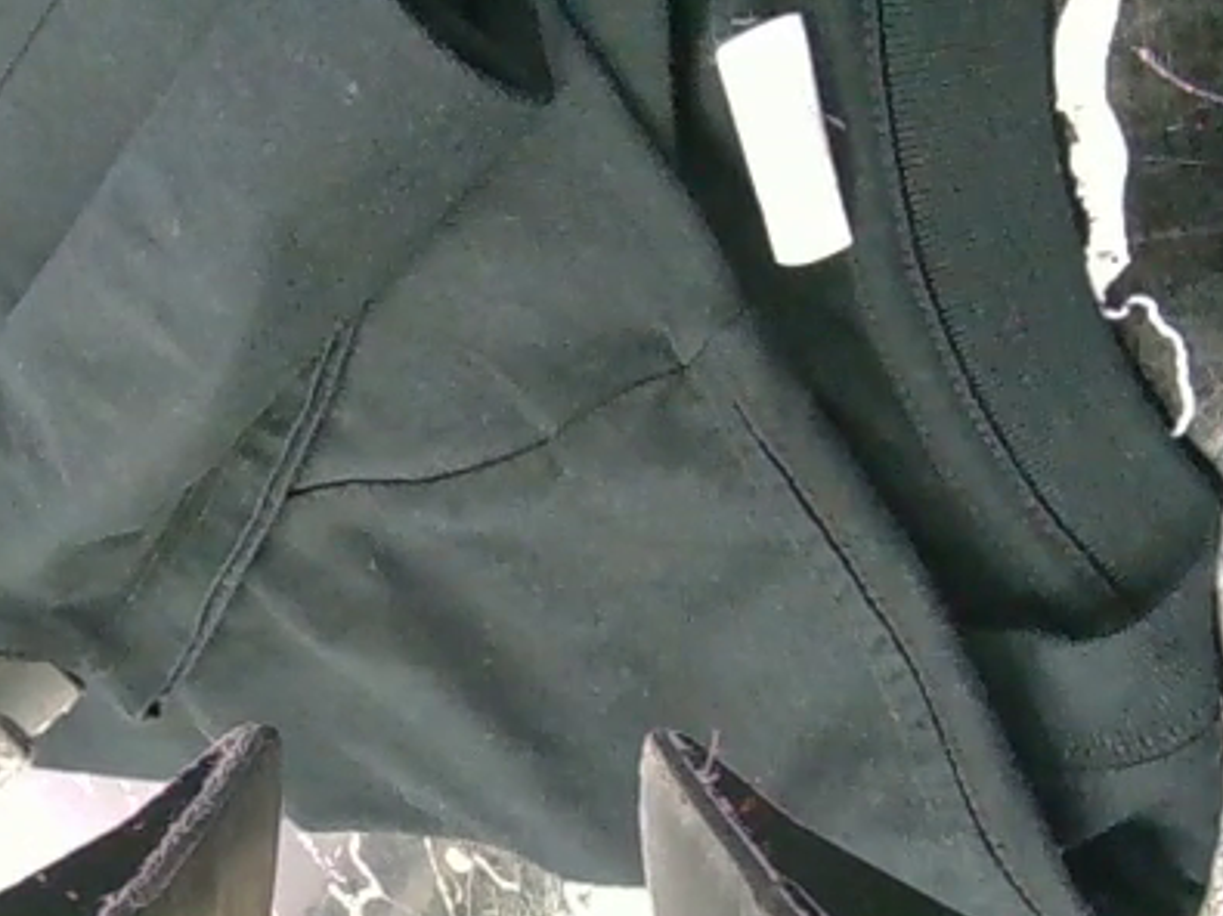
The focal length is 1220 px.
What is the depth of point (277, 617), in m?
0.276
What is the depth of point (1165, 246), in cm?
14.8
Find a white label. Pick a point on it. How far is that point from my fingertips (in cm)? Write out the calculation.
Where the fingertips would meet: pixel (456, 756), depth ≈ 14.9 cm
White label: pixel (784, 137), depth ≈ 16.4 cm
Forward = object depth - fingertip depth = 16.4 - 14.9 = 1.5 cm
Right of the fingertips ≈ 4.4 cm
Down from the fingertips ≈ -8.2 cm
Distance = √(forward² + right² + down²) = √(1.5² + 4.4² + (-8.2)²) = 9.4 cm
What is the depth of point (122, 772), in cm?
38.8
